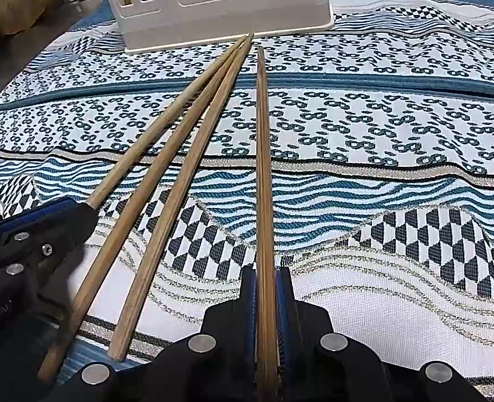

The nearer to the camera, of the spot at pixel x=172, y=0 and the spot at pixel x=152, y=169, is the spot at pixel x=152, y=169.
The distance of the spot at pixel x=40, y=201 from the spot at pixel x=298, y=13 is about 23 cm.
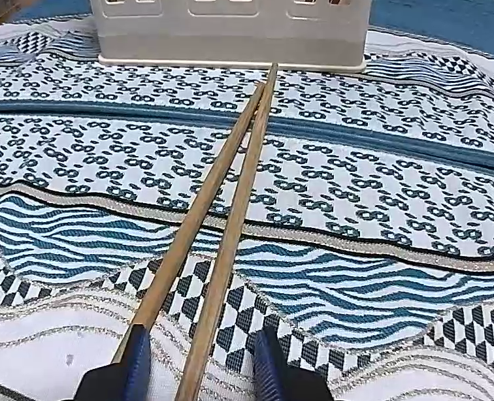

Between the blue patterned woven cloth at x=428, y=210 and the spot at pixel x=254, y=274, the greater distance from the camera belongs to the blue patterned woven cloth at x=428, y=210.
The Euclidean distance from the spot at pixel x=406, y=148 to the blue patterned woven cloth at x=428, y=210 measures 4 cm.
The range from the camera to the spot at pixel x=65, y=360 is 13 cm.
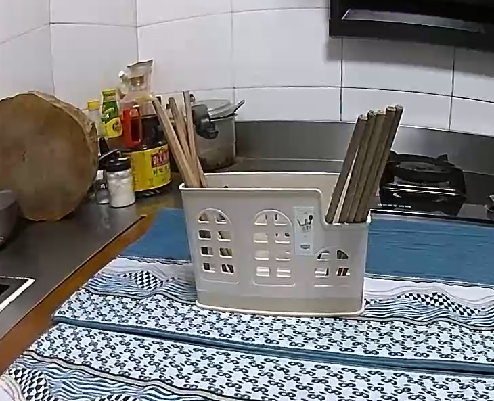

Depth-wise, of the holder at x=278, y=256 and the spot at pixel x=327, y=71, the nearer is the holder at x=278, y=256.
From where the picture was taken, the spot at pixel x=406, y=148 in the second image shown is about 21 cm away.
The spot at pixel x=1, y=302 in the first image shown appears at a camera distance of 8 cm.
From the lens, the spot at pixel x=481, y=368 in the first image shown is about 9 cm away.
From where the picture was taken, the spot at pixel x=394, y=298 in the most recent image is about 46 cm away.
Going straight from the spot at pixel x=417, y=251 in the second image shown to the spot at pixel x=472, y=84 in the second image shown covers 17 cm.
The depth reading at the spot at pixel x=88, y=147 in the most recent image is 83 cm.
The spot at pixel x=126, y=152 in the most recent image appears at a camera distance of 97 cm.
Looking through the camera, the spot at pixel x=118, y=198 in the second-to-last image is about 18 cm away.
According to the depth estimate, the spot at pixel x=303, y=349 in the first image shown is 8 cm from the camera.
